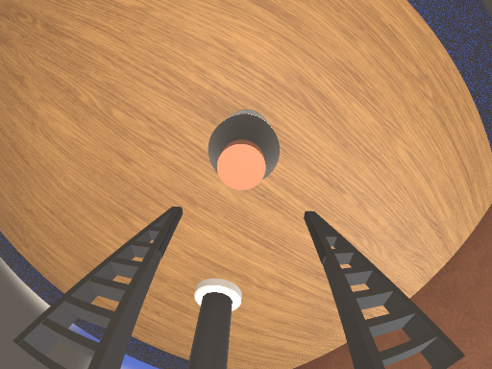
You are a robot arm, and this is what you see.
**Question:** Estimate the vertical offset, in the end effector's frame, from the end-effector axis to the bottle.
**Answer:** up: 1.1 inches

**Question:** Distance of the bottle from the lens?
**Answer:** 5.0 inches

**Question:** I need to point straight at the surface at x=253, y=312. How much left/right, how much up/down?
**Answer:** right: 0.6 inches and down: 13.7 inches

